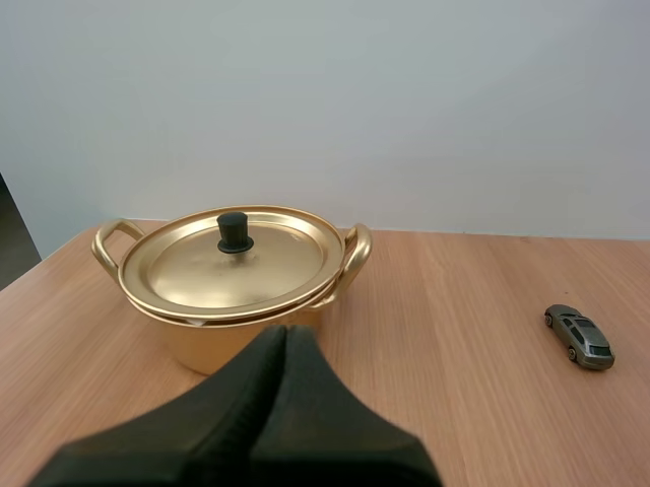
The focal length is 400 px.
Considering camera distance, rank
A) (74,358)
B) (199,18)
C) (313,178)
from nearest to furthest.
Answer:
(74,358) < (199,18) < (313,178)

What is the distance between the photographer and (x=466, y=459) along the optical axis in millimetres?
237

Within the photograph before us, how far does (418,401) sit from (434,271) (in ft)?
0.562

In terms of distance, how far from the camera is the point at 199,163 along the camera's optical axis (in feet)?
1.557

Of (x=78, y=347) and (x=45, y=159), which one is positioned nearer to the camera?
(x=78, y=347)

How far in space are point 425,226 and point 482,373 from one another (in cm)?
23.3

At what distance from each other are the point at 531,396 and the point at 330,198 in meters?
0.301

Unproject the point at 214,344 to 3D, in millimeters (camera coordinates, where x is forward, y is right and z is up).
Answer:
(251, -75, -65)

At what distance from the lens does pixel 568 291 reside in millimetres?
387

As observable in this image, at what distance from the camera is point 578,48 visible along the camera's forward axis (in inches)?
15.18

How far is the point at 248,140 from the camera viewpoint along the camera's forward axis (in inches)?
17.95

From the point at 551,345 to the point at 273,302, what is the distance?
0.235 m

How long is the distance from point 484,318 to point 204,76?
1.229ft

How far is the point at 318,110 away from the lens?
1.418 feet

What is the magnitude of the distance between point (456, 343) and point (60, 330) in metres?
0.336

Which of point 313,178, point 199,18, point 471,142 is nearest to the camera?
point 199,18

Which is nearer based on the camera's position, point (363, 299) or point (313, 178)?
point (363, 299)

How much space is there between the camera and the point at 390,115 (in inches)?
16.95

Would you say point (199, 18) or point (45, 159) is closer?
point (199, 18)

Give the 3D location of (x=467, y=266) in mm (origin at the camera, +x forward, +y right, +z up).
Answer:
(428, 147, -26)

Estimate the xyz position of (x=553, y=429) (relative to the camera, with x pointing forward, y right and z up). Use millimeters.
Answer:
(254, 143, -122)

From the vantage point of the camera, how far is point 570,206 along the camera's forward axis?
1.536 ft

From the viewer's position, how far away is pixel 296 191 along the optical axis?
0.485 meters
